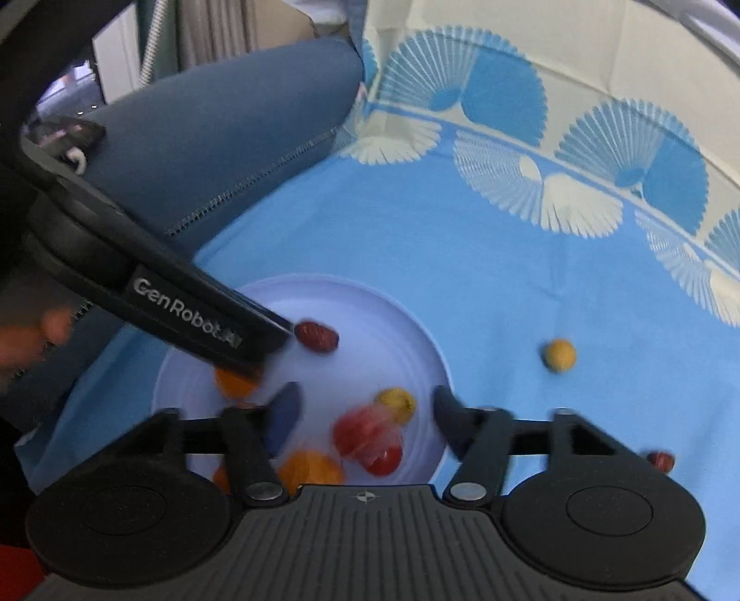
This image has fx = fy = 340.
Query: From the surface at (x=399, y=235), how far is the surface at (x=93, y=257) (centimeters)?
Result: 30.8
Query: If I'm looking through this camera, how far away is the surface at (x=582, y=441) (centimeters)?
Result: 7.5
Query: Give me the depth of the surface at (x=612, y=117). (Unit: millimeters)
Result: 346
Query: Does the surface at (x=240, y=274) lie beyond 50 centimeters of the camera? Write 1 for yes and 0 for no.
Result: 0
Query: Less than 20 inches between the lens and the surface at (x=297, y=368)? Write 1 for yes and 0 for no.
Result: 1
